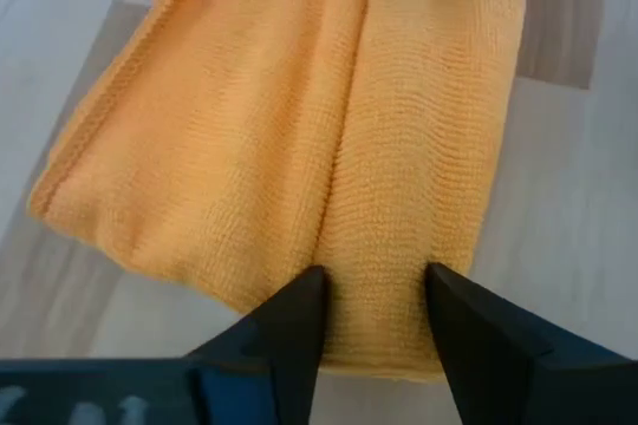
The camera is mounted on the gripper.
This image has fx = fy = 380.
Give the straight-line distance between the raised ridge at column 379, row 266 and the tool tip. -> 0.2 in.
